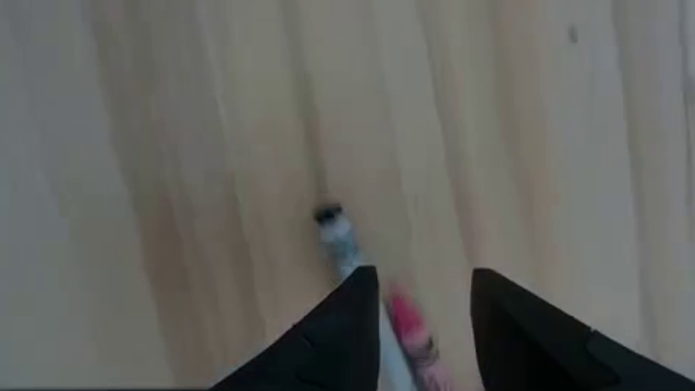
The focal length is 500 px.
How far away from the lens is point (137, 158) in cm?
13.7

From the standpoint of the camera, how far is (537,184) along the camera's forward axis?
146 millimetres

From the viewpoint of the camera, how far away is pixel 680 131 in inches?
5.84

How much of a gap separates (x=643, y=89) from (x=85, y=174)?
0.161 meters

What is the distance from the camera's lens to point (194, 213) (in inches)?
5.49

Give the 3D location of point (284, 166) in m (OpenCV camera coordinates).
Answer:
(-0.017, -0.008, 0.140)

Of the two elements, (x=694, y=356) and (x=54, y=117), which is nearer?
(x=54, y=117)

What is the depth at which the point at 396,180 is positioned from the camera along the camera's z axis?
0.469 feet

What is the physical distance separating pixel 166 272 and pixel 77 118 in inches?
1.83

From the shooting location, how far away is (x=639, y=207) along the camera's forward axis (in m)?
0.150

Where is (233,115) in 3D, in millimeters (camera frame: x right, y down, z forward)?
(-30, -21, 138)

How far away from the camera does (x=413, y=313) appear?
147mm

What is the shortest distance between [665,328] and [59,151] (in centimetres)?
18.8

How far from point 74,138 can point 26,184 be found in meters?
0.017

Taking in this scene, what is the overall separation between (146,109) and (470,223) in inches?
3.74

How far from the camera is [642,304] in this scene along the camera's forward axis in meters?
0.153

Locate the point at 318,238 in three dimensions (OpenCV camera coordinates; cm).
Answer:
(-0.8, 1.2, 14.3)

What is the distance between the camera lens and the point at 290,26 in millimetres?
136

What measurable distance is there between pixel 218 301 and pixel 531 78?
110 mm
